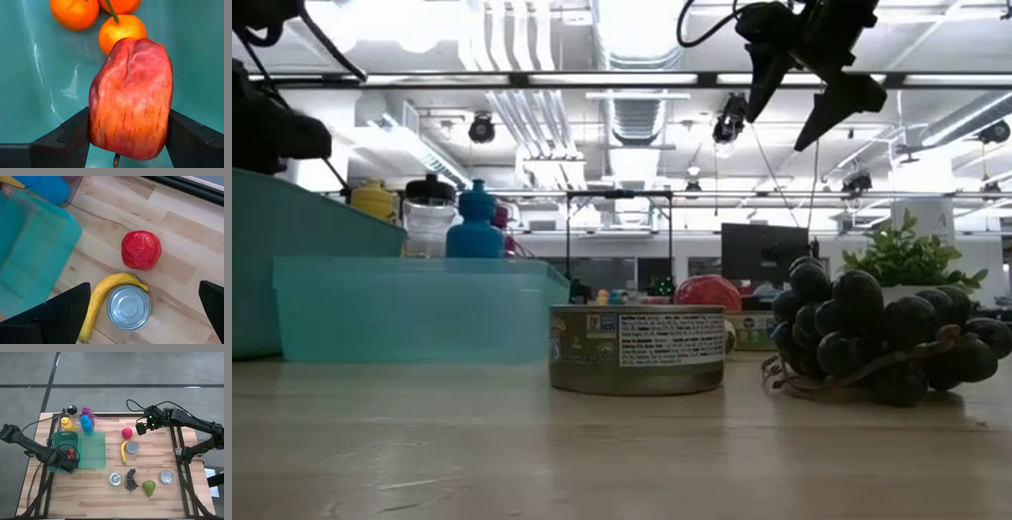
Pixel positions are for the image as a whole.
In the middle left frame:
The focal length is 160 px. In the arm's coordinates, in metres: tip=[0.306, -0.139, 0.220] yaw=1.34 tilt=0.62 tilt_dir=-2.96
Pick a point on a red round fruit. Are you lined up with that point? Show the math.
Red round fruit: pixel (142, 250)
Going straight down, the gripper lands at: (170, 295)
Offset right in the picture: about -0.039 m
Offset up in the picture: about 0.077 m
Picture right, in the arm's axes = (cos(yaw), sin(yaw)) = (cos(1.34), sin(1.34)) = (0.229, 0.973)
Picture up, in the arm's axes = (-sin(yaw), cos(yaw)) = (-0.973, 0.229)
Move = offset right * picture right + offset up * picture up = -0.039 * (0.229, 0.973) + 0.077 * (-0.973, 0.229) = (-0.084, -0.020) m
Target = tip + move = (0.306, -0.139) + (-0.084, -0.020) = (0.222, -0.159) m
Distance to move = sqrt((-0.084)^2 + (-0.020)^2) = 0.086 m
Lined up (within 0.02 m)? 0.086 >= 0.02, so no
